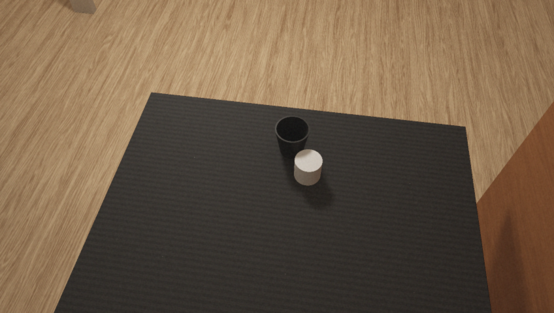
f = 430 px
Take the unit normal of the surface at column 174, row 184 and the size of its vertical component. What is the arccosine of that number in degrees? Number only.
0
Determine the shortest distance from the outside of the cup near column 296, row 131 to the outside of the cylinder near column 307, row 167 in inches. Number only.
0.5
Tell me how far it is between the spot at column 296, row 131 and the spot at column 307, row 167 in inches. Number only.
4.5
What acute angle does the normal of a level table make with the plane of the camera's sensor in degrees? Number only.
54
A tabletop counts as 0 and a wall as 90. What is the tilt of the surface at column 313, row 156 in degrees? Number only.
0
